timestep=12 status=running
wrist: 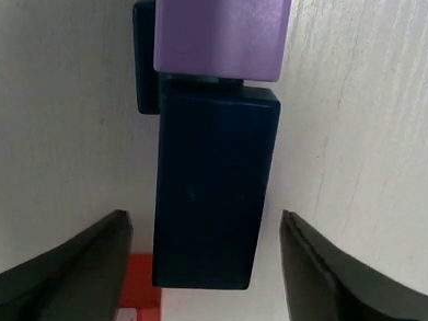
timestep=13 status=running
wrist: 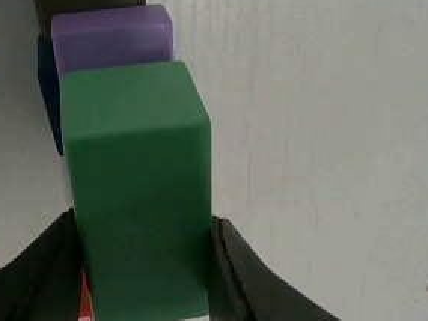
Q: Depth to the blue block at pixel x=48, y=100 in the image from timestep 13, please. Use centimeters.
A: 16.4 cm.
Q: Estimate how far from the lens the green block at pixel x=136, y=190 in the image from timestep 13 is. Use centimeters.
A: 12.7 cm.
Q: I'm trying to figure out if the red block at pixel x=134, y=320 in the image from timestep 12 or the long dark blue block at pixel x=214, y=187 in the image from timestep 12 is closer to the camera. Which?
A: The long dark blue block.
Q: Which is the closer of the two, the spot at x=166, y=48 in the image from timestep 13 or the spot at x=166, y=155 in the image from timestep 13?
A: The spot at x=166, y=155 in the image from timestep 13.
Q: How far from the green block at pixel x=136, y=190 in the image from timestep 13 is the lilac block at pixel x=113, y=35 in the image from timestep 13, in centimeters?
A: 4.2 cm.
